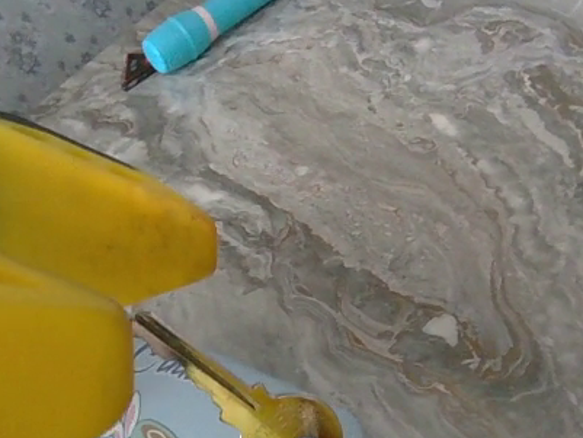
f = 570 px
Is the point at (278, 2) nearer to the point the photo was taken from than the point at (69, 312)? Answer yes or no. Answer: No.
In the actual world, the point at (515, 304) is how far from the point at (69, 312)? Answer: Roughly 30.3 cm.
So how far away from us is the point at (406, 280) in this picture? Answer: Its depth is about 35.4 cm.
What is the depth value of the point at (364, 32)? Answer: That's 55.3 cm.
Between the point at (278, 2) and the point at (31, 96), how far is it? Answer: My estimate is 30.8 cm.
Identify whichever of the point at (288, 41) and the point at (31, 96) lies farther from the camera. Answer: Farther: the point at (31, 96)
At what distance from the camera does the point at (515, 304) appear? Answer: Looks like 32.1 cm.
